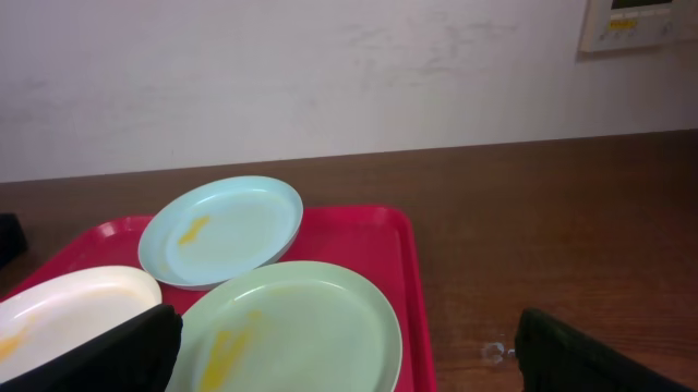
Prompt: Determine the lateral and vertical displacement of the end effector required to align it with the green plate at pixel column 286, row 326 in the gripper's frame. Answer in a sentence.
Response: Getting the TCP in line with the green plate at pixel column 286, row 326 takes 52 mm to the left and 156 mm down.

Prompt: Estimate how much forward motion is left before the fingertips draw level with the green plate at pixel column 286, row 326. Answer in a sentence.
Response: Looking down the gripper's axis, the fingertips are behind the green plate at pixel column 286, row 326 by 155 mm.

